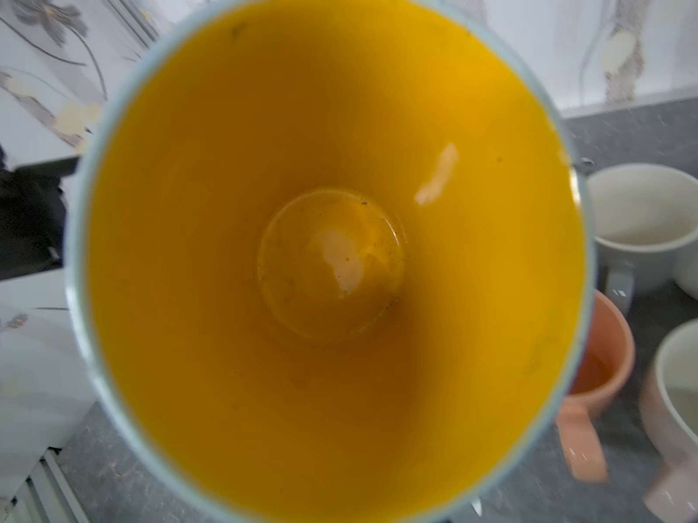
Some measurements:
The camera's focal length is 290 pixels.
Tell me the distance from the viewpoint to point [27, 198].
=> About 20.1 cm.
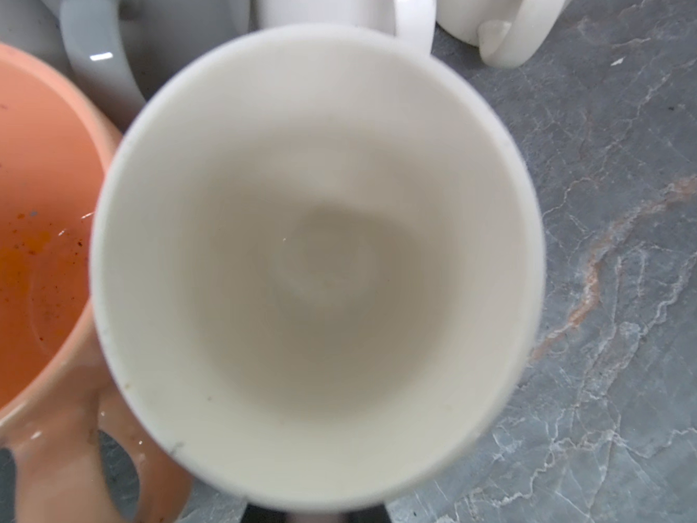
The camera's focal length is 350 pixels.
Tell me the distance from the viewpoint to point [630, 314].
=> About 18.3 cm.
